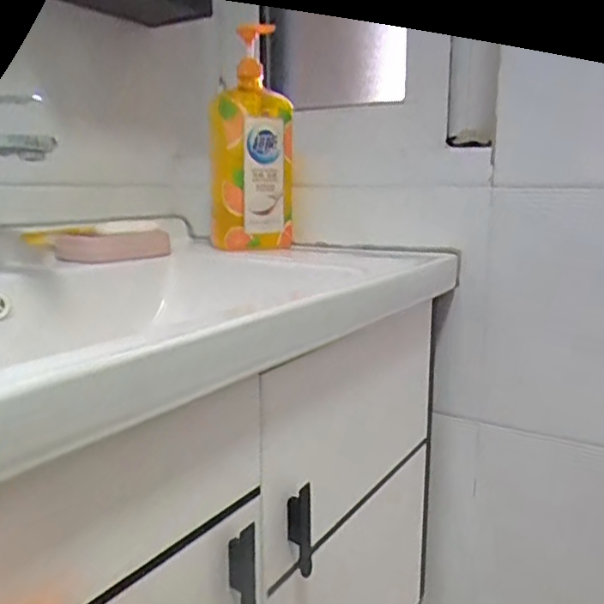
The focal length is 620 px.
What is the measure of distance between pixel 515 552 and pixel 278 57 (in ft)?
3.15

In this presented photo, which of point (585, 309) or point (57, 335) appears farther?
point (585, 309)

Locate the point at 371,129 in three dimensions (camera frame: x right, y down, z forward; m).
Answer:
(0.115, -0.288, 1.036)

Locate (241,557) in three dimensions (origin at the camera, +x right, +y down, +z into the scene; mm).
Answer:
(-45, 189, 462)

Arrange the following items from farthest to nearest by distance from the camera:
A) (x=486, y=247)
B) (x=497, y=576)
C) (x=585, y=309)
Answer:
1. (x=585, y=309)
2. (x=486, y=247)
3. (x=497, y=576)

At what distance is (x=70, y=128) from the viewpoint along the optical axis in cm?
117.9

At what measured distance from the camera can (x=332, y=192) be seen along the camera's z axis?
3.282 feet

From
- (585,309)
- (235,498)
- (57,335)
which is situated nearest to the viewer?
(235,498)

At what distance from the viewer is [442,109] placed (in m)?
0.93

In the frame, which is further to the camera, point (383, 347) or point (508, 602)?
point (508, 602)

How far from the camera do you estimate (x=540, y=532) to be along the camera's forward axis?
87.5 cm

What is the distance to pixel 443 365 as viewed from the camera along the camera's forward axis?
3.094 ft

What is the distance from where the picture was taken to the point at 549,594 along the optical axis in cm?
88.8

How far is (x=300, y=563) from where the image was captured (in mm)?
534

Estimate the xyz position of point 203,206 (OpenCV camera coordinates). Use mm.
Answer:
(-164, -160, 1039)

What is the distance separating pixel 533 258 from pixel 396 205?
0.24 meters

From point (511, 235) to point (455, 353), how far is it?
19.6 centimetres

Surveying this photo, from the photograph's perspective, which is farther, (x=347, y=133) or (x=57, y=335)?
(x=347, y=133)

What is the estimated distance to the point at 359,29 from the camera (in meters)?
1.10

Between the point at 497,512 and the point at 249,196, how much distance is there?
56.3cm

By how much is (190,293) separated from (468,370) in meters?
0.44

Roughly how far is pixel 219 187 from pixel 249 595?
1.776ft

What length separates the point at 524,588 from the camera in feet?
2.94
